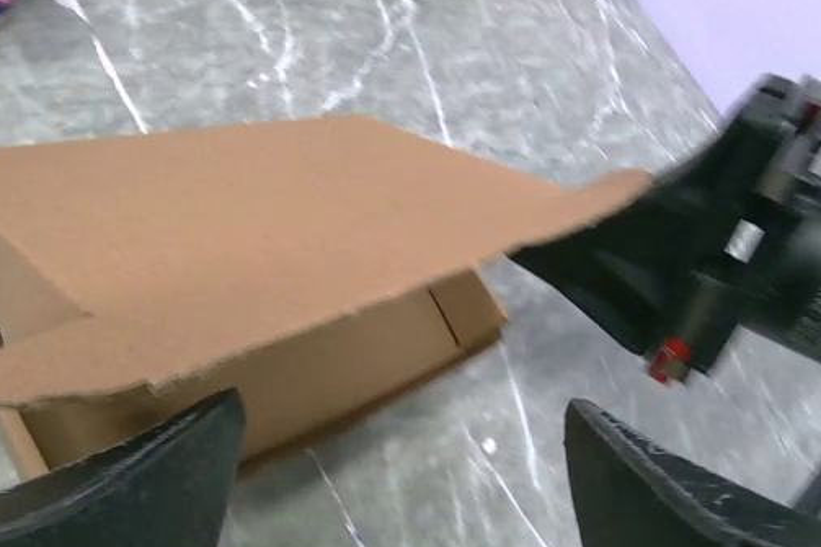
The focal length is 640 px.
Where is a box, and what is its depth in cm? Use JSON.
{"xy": [119, 280], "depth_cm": 14.2}
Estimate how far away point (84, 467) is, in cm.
9.7
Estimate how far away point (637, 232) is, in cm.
23.9
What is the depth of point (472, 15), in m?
0.496
